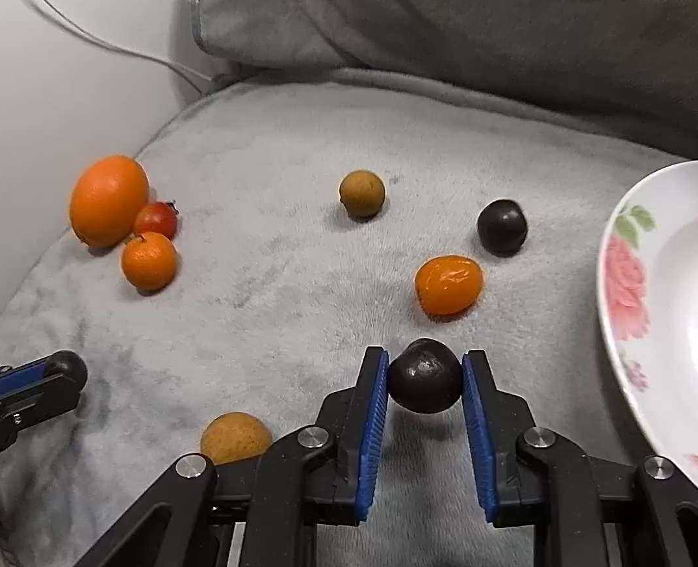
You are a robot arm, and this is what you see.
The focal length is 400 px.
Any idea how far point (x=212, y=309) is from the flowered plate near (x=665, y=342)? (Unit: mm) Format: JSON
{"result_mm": 210}
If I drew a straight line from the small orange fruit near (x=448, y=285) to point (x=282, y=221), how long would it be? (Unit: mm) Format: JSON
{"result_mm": 117}
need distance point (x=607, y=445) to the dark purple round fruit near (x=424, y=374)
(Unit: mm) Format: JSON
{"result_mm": 73}
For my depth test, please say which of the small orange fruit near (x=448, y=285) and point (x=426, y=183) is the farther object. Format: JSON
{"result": "point (x=426, y=183)"}
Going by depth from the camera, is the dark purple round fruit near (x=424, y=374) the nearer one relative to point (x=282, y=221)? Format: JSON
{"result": true}
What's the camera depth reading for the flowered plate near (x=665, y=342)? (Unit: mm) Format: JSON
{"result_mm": 112}
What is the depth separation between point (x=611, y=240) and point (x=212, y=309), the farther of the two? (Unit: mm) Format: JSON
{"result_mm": 81}
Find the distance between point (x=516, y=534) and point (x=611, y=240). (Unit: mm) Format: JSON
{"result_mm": 111}
